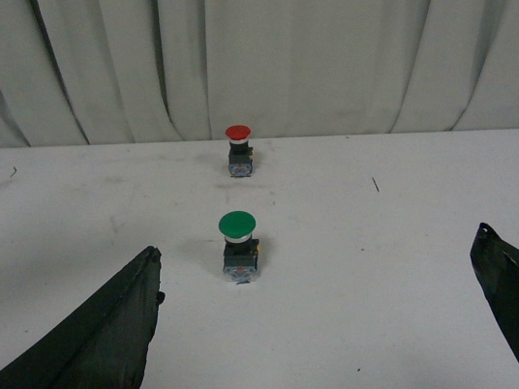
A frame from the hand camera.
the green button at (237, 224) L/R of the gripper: Left.
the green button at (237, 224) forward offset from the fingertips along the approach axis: 9 inches.
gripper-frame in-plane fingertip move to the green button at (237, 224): 2 inches left and 7 inches down.
